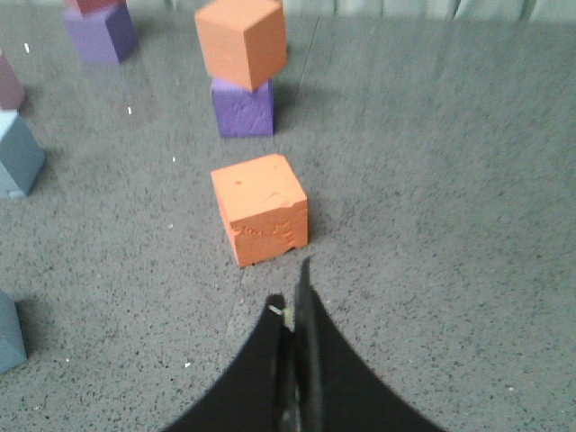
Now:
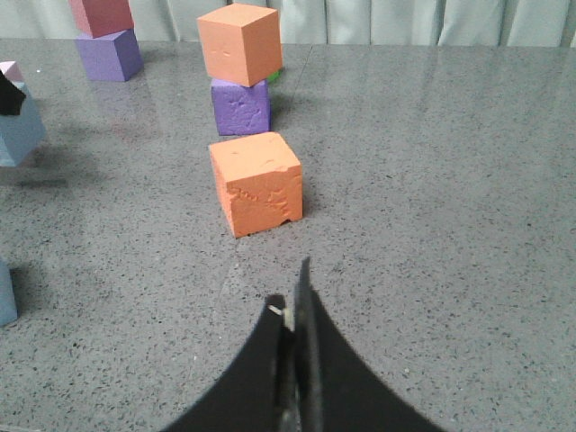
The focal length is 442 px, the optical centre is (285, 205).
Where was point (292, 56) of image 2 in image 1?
[297, 32]
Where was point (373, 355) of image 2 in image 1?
hidden
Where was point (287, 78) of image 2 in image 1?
[292, 62]
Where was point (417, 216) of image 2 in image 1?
[425, 244]
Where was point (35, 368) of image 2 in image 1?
[47, 417]
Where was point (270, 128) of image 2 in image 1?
[274, 130]
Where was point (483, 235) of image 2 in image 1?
[492, 268]
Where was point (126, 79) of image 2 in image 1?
[121, 62]
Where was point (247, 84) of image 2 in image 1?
[249, 88]
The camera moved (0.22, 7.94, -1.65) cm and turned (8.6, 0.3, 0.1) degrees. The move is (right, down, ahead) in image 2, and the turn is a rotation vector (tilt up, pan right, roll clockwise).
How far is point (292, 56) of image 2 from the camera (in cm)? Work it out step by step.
Same point in image 1: (297, 32)
Lens distortion: small
Without the rotation = (297, 32) rotated by (-8.6, -0.3, -0.1) degrees = (294, 105)
Parallax in y = 105 - 56 = 49 px
Pixels from centre = 105 - 205 = -100 px
Depth = (focal length * move down - pixels from centre * move ahead) / parallax = (442 * 7.94 - (-100) * (-1.65)) / 49 = (3509.48 - 165) / 49 = 3344.48 / 49 = 68.3 cm
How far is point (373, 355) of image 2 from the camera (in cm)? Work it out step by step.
Same point in image 1: hidden, so can't triangulate
Depth ≈ 28.5 cm
